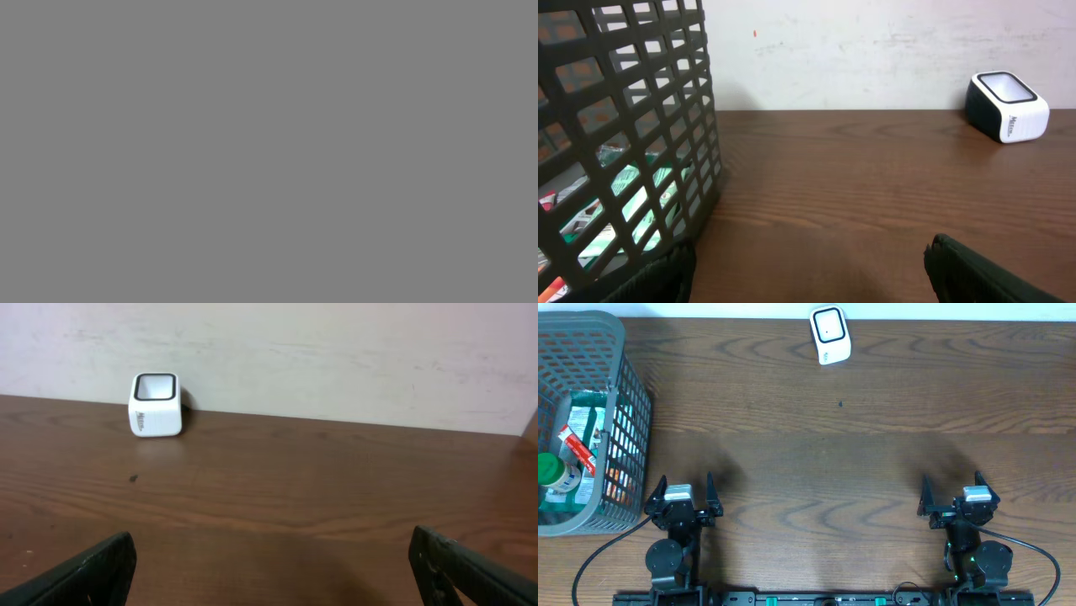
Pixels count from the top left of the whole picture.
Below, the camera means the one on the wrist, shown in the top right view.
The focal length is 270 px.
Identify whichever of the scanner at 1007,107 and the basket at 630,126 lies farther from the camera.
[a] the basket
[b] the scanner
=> [b]
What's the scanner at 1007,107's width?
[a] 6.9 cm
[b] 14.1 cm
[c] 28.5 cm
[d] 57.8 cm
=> [b]
